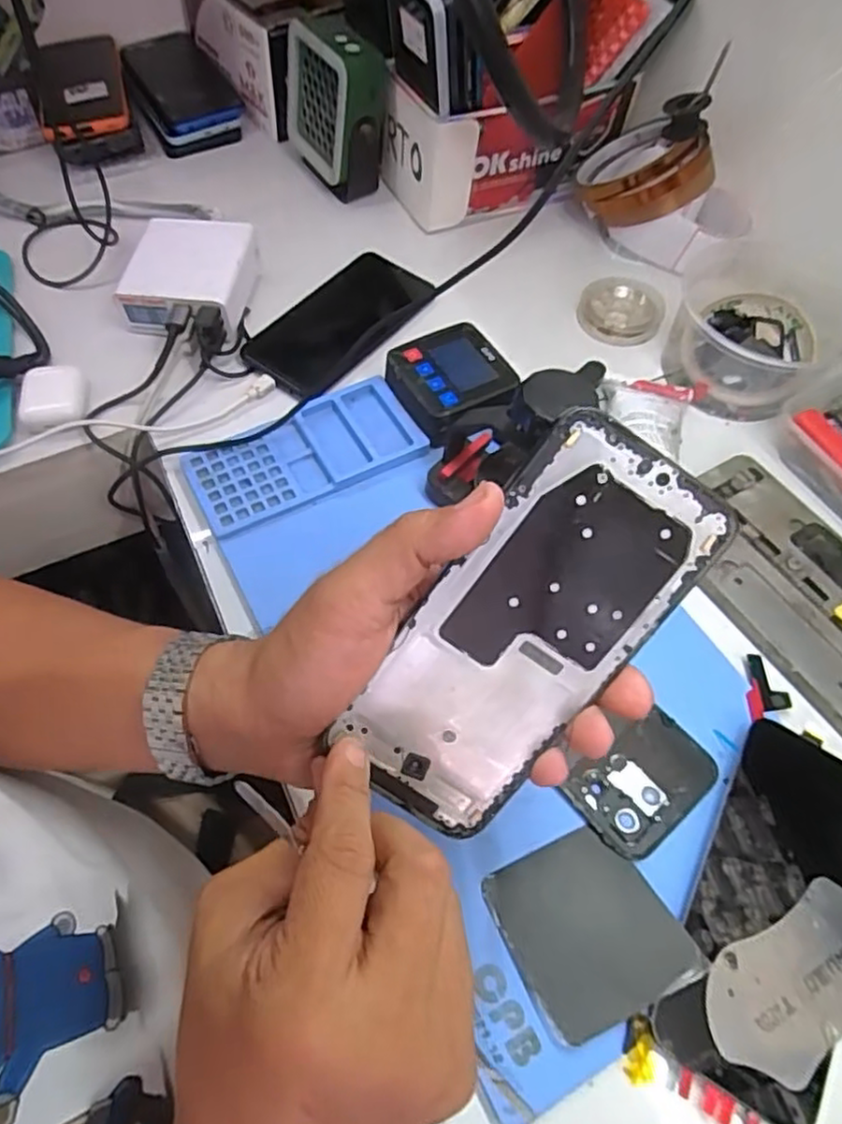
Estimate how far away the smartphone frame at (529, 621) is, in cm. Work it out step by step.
Endpoints: (666, 456), (397, 806)
True size ≈ 16.0 cm
Size in the image = √((666 − 397)² + (806 − 456)²) = 441 px
Focal length ≈ 670 px
Depth = focal length × true size ÷ size in the image = 670 × 16.0 ÷ 441 = 24.3 cm
